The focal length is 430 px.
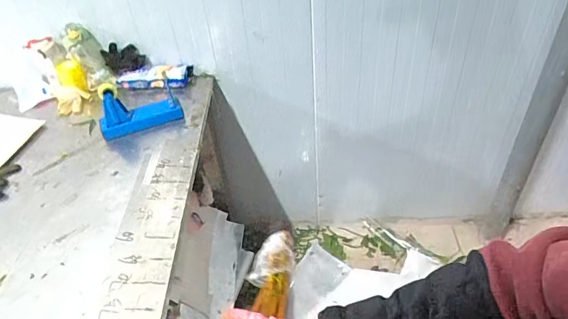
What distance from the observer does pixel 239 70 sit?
119.7 cm

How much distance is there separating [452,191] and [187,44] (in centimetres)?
118.9

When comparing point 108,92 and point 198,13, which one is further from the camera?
point 198,13

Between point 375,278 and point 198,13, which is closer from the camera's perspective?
point 198,13

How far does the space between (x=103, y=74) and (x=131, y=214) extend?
49.4 cm

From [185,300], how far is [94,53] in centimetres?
73.7

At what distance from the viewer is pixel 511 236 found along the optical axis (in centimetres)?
173.8

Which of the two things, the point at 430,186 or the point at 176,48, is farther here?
the point at 430,186

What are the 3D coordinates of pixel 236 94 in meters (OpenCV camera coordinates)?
(-0.140, -0.191, 1.252)

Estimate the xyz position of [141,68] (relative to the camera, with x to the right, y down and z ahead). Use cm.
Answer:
(-39.9, -25.4, 119.1)

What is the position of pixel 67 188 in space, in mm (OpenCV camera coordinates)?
(-483, 64, 949)

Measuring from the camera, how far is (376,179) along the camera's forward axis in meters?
1.649

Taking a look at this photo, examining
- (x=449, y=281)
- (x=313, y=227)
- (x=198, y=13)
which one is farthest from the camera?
(x=313, y=227)

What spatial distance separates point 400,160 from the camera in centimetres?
157.3

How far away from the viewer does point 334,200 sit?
66.88 inches

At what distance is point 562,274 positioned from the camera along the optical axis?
0.319m

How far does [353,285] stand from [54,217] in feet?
3.469

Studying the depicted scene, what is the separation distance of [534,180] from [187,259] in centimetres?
126.6

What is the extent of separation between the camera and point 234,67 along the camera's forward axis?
1195 millimetres

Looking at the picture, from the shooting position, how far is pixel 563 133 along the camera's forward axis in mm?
1428

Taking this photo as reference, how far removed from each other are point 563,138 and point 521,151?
0.168 m

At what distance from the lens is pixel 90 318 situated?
0.711 metres

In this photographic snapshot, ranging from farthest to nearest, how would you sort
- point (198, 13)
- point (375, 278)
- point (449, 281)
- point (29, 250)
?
point (375, 278), point (198, 13), point (29, 250), point (449, 281)
